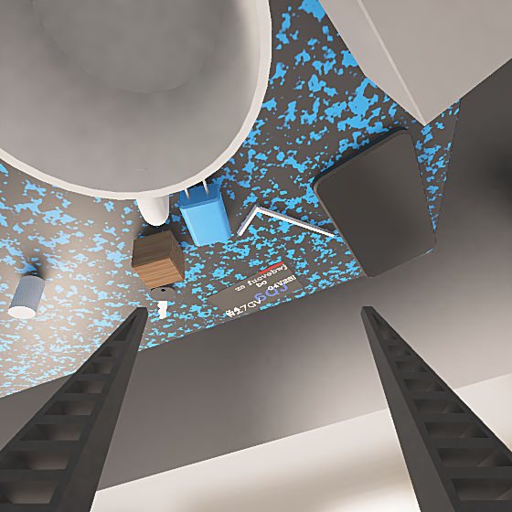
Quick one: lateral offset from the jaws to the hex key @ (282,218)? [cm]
right: 2.2
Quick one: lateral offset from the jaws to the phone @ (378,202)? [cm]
right: 9.8
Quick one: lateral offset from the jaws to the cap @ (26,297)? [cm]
left: 17.1
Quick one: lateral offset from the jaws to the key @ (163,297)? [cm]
left: 8.6
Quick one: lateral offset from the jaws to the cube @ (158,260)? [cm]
left: 6.7
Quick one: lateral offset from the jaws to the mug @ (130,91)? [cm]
left: 6.4
